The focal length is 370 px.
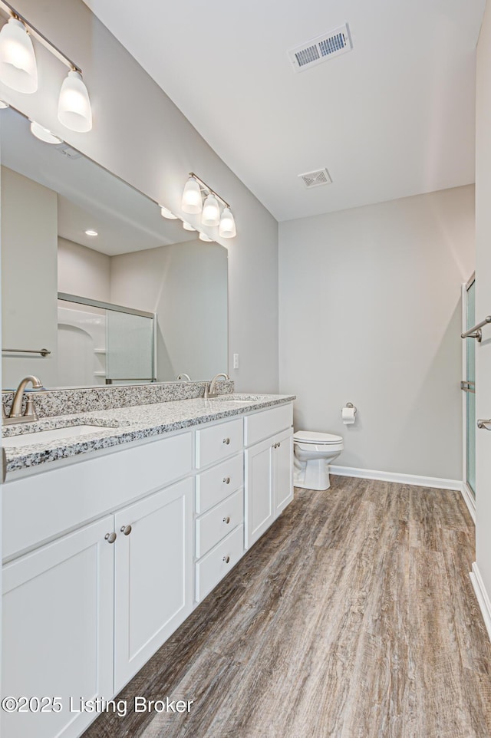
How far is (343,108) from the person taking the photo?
6.95 feet

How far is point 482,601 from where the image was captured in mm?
1509

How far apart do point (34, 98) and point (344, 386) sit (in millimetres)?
2841

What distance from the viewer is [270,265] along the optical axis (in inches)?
134

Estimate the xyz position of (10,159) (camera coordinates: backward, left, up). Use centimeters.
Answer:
(-126, 81, 72)

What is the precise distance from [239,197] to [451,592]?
279cm

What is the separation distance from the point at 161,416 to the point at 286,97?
6.18 feet

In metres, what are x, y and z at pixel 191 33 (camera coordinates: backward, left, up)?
(-1.67, 0.25, 1.52)

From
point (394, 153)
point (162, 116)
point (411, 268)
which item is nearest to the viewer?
point (162, 116)

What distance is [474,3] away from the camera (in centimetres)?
154

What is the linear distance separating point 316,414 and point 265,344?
0.82 meters

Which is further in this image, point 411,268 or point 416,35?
point 411,268

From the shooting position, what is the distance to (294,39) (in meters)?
1.70

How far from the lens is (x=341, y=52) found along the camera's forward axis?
5.77 ft

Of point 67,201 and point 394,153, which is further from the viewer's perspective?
point 394,153

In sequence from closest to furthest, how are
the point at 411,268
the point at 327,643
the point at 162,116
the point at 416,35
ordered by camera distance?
the point at 327,643 → the point at 416,35 → the point at 162,116 → the point at 411,268

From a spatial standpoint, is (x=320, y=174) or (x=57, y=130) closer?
(x=57, y=130)

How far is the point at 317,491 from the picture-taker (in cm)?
292

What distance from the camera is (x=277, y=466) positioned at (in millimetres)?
2154

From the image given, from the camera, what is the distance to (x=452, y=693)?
1138 mm

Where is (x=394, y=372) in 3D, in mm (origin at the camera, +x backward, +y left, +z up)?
(-3131, -1275, -29)

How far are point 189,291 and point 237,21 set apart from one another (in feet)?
4.13

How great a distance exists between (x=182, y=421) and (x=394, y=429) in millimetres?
2404
